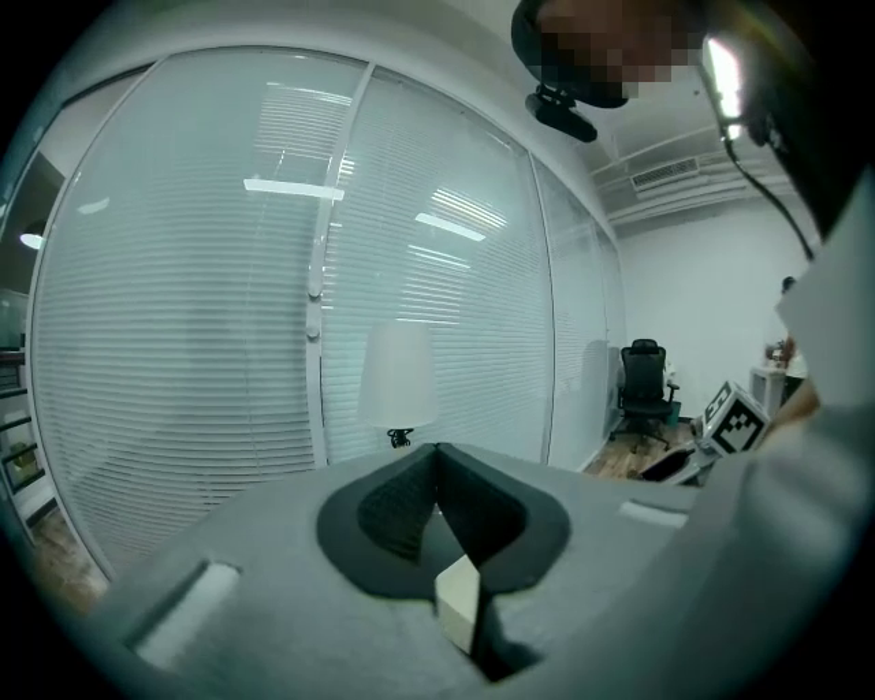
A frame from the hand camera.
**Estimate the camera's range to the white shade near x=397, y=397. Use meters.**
It's about 0.324 m away.

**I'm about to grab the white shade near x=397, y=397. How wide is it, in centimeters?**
Somewhere near 12.3 cm.

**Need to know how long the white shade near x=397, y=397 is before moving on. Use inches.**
around 6.9 in

